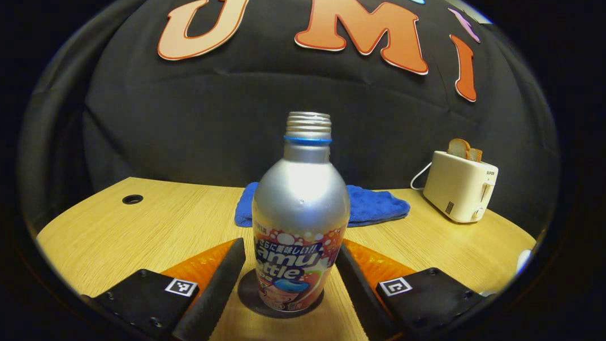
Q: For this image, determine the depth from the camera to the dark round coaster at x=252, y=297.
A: around 13.1 centimeters
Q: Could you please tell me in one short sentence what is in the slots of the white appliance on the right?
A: There is bread in the slots of the white toaster.
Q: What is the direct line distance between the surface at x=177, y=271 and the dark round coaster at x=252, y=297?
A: around 9.2 centimeters
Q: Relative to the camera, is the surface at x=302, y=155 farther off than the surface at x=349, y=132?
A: no
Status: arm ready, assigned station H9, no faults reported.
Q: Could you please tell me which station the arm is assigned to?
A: Station H9
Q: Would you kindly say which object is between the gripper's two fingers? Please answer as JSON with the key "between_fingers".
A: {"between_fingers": "silver bottle with a colourful label"}
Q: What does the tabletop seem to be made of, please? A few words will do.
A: Light-coloured wood
